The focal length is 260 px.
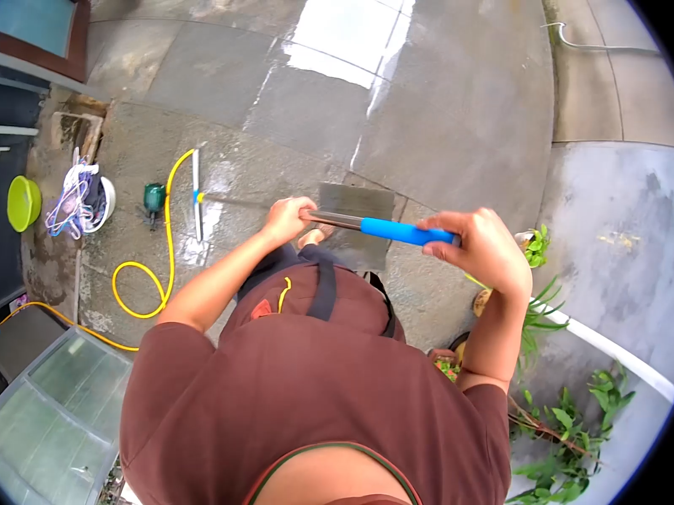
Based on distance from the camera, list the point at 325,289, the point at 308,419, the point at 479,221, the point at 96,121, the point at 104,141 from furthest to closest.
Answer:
the point at 104,141
the point at 96,121
the point at 325,289
the point at 479,221
the point at 308,419

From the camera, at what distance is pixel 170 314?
33.4cm

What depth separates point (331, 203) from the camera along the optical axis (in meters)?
1.354

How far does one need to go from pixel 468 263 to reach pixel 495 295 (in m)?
0.078

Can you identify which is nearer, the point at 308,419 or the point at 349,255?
the point at 308,419

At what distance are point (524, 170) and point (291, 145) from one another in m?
1.698

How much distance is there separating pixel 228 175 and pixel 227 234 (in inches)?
12.19

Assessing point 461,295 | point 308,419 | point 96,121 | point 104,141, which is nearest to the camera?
point 308,419

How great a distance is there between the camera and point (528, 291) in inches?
9.41

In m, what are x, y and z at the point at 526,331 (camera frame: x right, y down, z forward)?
(1.218, 0.512, 1.263)

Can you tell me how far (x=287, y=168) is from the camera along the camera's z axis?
1.254 metres

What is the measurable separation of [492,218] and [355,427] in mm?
252

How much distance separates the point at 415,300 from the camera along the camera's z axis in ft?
5.279

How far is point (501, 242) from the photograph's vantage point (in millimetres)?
231

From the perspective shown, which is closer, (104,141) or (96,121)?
(96,121)

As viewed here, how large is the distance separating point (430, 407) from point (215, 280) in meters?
0.355

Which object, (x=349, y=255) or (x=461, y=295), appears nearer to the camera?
(x=349, y=255)

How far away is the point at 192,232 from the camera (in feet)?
3.912

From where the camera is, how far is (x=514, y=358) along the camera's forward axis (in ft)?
0.973

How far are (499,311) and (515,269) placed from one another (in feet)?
0.228

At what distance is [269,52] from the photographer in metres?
1.048

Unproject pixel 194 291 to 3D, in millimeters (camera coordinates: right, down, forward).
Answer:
(-222, 65, 360)

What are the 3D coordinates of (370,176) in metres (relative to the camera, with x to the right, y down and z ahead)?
(0.185, -0.408, 1.351)
